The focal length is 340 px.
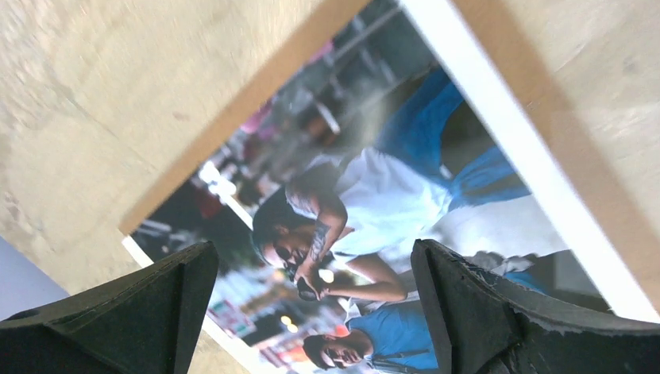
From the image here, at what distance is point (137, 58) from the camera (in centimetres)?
21.2

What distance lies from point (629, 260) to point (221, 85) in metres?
0.247

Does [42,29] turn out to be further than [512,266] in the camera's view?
Yes

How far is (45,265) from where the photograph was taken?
1.149 ft

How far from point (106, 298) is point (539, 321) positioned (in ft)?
0.312

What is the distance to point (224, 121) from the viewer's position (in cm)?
21.2

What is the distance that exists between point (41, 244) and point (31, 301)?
0.078 metres

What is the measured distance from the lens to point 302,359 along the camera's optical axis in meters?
0.289

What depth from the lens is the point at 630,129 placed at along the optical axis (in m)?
0.153

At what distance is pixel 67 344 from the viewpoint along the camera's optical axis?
0.213ft

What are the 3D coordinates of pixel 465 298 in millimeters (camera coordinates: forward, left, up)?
(97, -39, -32)

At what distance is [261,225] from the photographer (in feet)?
0.776

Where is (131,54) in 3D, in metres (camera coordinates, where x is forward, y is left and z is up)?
(0.212, 0.123, 0.082)

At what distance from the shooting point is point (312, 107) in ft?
0.621

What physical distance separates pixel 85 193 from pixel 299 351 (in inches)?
8.72

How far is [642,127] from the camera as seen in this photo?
0.151 meters

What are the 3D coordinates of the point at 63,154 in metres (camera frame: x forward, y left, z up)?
(0.269, 0.210, 0.026)

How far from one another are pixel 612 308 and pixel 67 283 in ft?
1.526

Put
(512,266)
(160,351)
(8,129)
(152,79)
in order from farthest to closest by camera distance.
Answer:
(8,129), (152,79), (512,266), (160,351)

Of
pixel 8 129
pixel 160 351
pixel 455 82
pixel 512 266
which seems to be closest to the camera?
pixel 160 351

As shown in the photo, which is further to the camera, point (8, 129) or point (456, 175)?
point (8, 129)

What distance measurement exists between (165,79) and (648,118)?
0.255 meters

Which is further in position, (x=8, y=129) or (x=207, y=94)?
(x=8, y=129)
